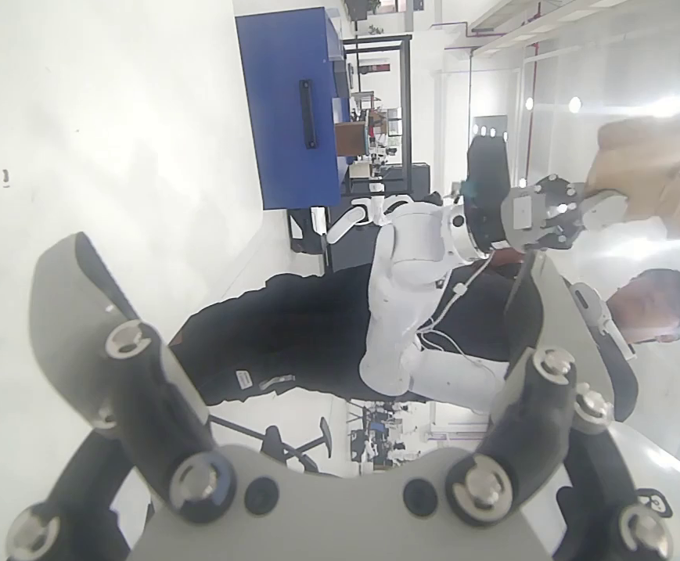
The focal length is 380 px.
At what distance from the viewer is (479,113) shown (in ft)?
23.27

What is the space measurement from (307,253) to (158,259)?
3.71 meters

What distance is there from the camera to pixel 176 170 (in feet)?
1.41

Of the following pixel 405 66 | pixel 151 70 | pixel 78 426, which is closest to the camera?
pixel 78 426

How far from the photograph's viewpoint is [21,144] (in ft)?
0.77

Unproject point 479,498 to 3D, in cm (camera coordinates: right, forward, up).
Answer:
(2.1, 5.8, -3.2)

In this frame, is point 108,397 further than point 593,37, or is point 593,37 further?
point 593,37

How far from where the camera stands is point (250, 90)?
72.2 cm

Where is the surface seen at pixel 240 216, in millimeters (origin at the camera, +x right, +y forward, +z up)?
(-171, 640, 111)

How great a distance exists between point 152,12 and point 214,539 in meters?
0.49

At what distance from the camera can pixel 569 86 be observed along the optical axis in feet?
19.23

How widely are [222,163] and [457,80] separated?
25.685 feet

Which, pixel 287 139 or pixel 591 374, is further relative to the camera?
pixel 287 139

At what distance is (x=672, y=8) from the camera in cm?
411.6

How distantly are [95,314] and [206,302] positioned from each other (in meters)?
0.45

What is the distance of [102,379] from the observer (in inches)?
3.38

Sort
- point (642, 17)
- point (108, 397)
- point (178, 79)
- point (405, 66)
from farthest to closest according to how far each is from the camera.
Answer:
point (642, 17)
point (405, 66)
point (178, 79)
point (108, 397)

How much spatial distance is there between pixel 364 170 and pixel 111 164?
6.309 feet

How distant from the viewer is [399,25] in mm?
6807

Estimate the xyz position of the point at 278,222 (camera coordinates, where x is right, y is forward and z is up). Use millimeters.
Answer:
(-575, 3512, 546)

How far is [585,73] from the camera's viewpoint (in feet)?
18.19

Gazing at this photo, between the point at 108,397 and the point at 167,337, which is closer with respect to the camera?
the point at 108,397

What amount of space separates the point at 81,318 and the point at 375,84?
254.00 inches
